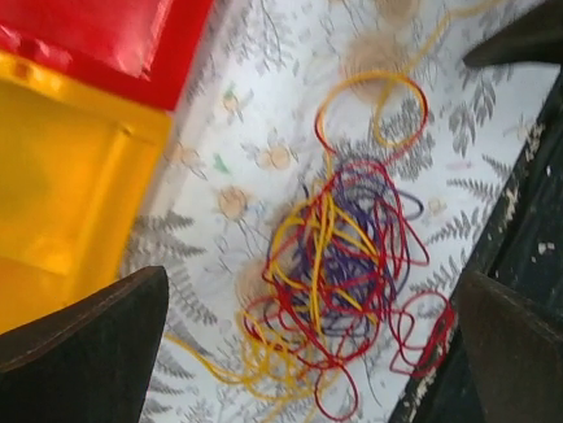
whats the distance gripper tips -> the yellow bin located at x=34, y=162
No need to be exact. roughly 21 cm
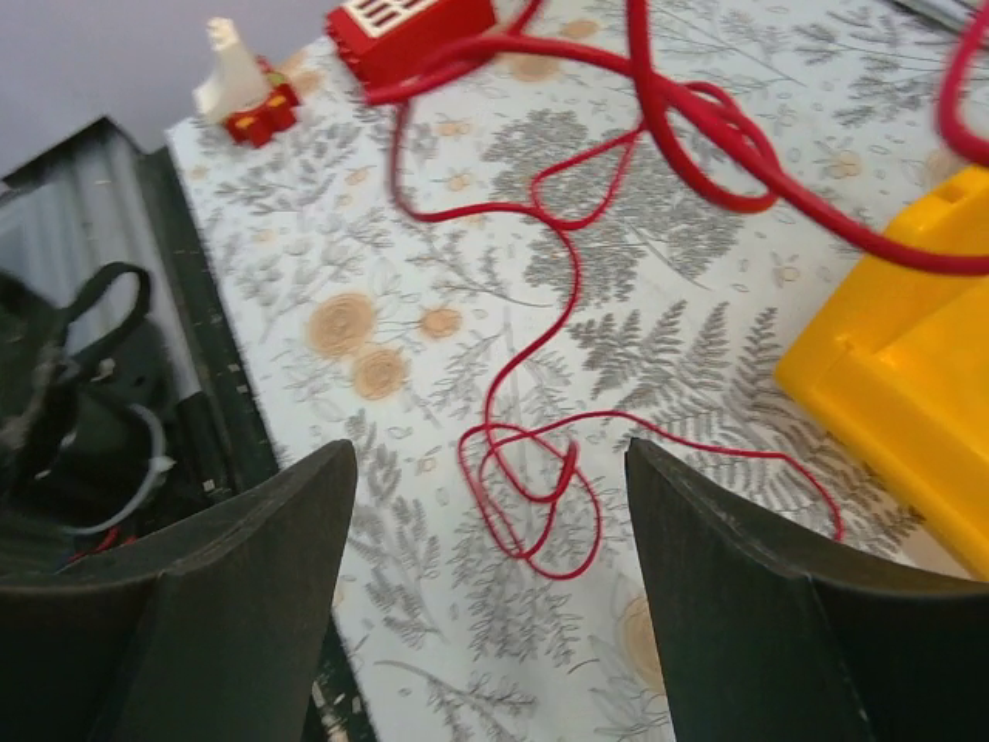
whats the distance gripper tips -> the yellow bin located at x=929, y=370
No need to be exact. roughly 19 cm
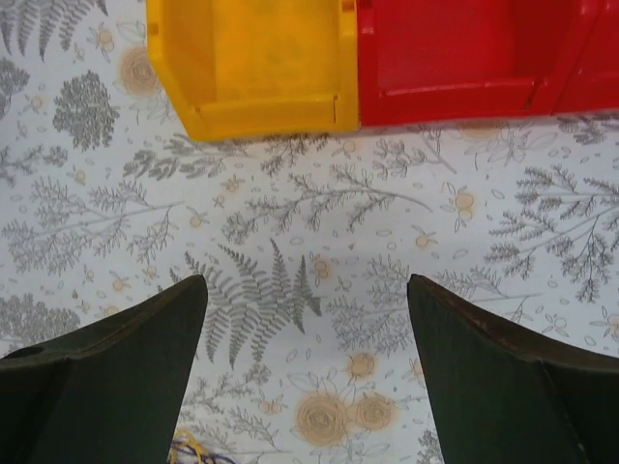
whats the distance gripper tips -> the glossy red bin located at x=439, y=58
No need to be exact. roughly 21 cm
